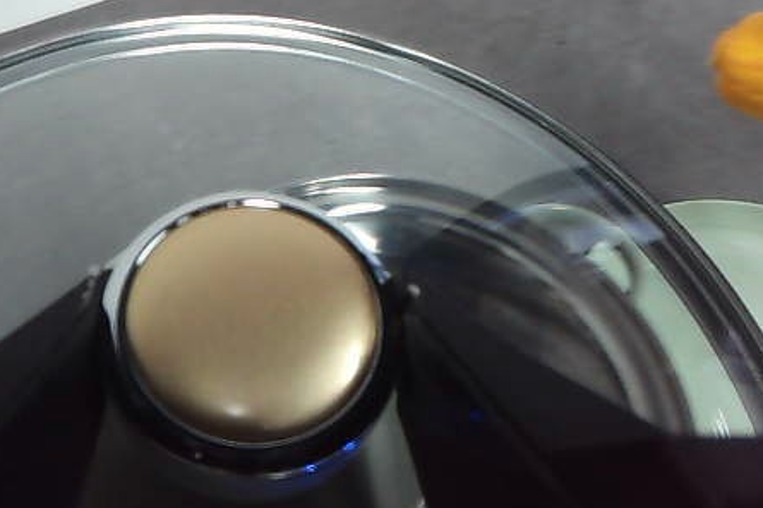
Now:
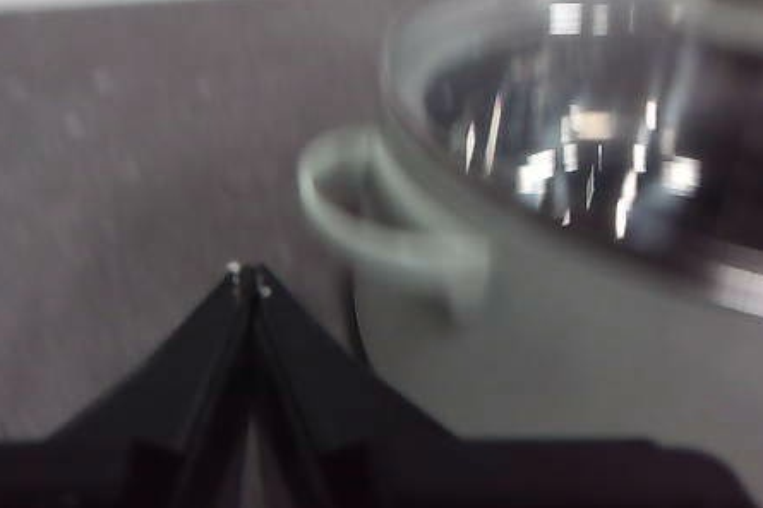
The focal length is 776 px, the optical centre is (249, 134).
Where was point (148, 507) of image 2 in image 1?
on the gripper
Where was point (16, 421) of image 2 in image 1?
out of view
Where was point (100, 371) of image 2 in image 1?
out of view
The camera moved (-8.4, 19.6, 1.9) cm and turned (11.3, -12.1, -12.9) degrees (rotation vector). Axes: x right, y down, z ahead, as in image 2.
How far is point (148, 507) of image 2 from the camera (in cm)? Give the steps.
Same point in image 1: it moves with the camera, so can't triangulate
Depth ≈ 6.1 cm
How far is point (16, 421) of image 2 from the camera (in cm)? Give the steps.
Same point in image 1: out of view, so can't triangulate
Depth ≈ 31.5 cm
